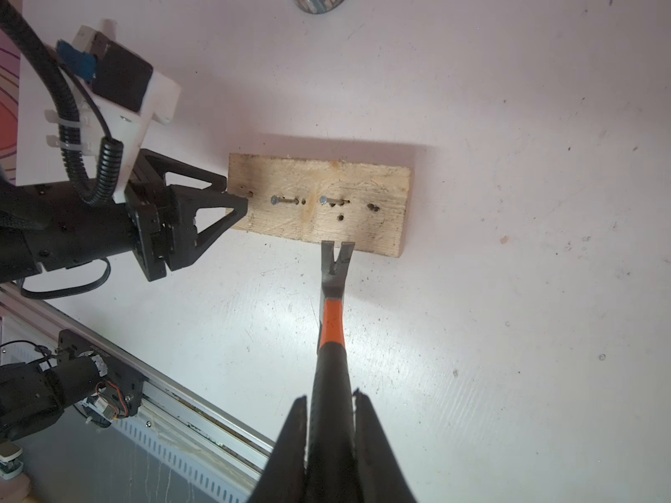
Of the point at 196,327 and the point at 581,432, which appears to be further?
the point at 196,327

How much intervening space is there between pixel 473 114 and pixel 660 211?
0.168 meters

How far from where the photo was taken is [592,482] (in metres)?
0.266

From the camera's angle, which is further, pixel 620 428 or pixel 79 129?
pixel 620 428

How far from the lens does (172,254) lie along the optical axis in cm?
23.5

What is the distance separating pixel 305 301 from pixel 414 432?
18.6cm

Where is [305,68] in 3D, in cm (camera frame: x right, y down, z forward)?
(-3.4, -19.4, 32.0)

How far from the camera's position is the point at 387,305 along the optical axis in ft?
1.030

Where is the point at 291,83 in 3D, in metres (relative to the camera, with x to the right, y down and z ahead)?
(-0.051, -0.182, 0.327)

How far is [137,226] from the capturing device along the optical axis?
0.671 feet

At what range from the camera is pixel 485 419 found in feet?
0.958

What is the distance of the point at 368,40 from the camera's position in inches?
11.63

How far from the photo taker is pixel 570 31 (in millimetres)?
243

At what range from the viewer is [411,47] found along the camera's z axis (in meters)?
0.283

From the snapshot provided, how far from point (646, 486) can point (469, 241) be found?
0.253m

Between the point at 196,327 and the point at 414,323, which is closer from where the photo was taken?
the point at 414,323

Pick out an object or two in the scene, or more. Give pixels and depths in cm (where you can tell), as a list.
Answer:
- hammer (331, 322)
- block (363, 178): 27.0 cm

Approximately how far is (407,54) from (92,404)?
697 millimetres
